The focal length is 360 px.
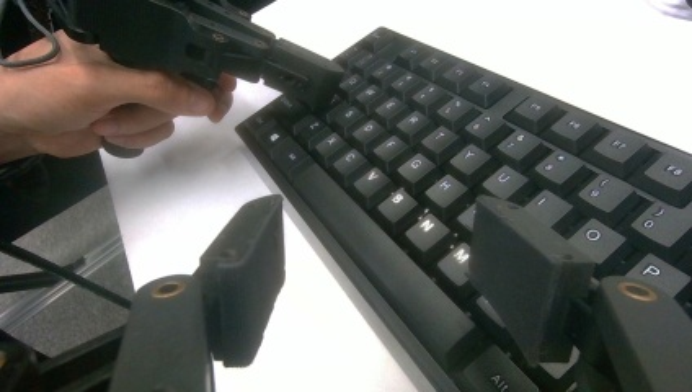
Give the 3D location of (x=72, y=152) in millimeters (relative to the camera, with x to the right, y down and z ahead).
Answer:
(-161, -26, 208)

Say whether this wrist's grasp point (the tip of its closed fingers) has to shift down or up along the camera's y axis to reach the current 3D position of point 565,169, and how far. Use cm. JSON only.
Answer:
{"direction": "up", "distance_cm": 1.9}

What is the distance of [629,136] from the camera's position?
0.14 metres

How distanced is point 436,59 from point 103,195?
1.46 metres

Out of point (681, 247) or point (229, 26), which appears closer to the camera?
point (681, 247)

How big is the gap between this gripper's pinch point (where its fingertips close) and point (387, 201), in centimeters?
4.8

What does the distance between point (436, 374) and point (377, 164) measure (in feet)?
0.32

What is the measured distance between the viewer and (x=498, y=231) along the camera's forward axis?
0.09 meters

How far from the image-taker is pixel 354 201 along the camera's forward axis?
6.74 inches

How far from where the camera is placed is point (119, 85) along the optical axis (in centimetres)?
17.4

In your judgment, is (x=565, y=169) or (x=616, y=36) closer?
(x=565, y=169)

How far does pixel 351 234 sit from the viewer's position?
15.6 centimetres

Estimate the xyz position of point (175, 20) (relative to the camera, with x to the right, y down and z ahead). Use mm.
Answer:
(-78, -82, 163)

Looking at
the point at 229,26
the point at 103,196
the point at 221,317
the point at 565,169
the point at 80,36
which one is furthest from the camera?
the point at 103,196

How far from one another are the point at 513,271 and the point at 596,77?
0.546 feet

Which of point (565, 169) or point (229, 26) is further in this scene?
point (229, 26)

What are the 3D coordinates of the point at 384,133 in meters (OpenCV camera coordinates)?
(0.021, -0.034, 0.186)

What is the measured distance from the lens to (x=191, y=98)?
0.19 meters

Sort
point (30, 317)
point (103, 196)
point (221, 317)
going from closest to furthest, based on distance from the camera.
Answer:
point (221, 317), point (30, 317), point (103, 196)

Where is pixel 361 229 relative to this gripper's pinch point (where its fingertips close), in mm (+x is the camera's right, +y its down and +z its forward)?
(-2, 6, 43)

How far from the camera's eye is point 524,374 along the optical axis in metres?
0.11

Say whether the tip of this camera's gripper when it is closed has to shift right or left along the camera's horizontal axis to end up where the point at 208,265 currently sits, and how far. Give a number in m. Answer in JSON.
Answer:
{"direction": "left", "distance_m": 0.035}

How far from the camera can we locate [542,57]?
20.8 cm

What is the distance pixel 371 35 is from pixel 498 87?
0.11 metres

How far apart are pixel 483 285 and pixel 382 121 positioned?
0.12m

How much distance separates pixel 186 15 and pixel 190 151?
11.2 cm

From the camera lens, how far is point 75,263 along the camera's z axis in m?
1.14
